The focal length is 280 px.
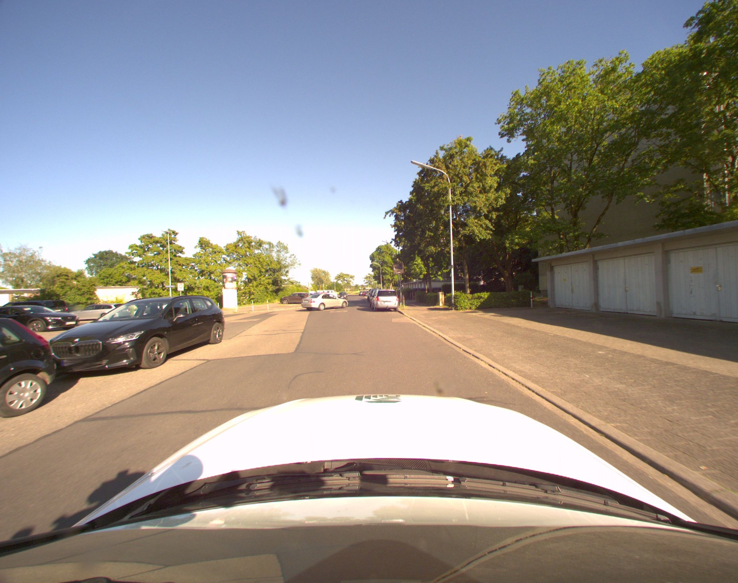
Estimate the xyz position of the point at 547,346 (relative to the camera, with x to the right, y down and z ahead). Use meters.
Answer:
(3.93, 1.28, 6.25)

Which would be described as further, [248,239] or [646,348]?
[248,239]

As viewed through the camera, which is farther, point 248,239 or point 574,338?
point 248,239

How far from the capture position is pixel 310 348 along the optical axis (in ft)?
23.1

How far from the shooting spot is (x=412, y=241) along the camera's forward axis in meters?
21.5

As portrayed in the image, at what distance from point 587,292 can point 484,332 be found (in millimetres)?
8118

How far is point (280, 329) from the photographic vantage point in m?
10.8

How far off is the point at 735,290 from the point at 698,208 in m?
13.4

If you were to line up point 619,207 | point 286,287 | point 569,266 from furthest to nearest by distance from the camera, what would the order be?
point 286,287 → point 619,207 → point 569,266

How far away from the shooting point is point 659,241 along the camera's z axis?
9.65 meters

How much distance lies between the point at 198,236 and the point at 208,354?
34.0m

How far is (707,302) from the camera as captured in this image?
28.0 feet

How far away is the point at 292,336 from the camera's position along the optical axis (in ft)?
28.8

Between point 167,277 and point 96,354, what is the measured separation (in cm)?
3105

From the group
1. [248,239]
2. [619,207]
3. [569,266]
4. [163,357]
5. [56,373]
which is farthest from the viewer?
[248,239]

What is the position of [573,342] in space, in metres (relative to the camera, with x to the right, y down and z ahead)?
(4.69, 1.21, 6.49)

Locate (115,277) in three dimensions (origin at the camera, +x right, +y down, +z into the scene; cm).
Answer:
(-6967, -338, 7437)

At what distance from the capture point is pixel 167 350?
6.49 metres

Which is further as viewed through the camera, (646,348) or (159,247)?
(159,247)

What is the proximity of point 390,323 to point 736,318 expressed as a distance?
10266mm

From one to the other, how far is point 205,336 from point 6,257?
81508 millimetres

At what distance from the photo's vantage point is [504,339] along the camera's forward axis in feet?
24.0

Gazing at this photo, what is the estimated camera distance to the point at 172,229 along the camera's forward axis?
32050 mm
